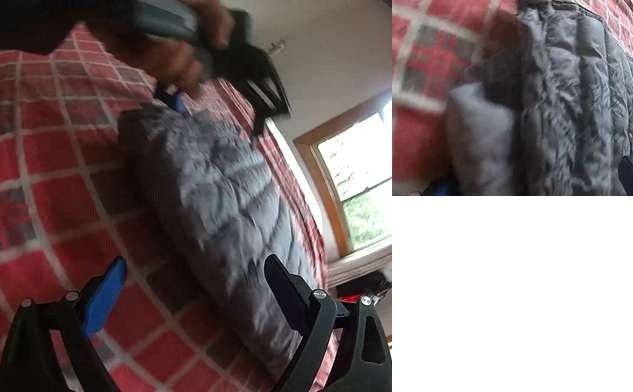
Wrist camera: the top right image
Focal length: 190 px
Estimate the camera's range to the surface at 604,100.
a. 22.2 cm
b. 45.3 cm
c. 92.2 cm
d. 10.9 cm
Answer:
d.
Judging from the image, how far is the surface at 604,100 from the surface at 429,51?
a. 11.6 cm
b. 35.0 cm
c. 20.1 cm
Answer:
a.
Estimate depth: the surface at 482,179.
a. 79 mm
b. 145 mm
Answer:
a.
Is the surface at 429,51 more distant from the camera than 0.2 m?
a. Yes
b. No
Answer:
b.
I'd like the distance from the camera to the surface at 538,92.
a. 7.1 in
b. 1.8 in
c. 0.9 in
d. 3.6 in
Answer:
d.
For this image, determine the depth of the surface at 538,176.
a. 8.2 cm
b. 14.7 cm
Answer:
a.
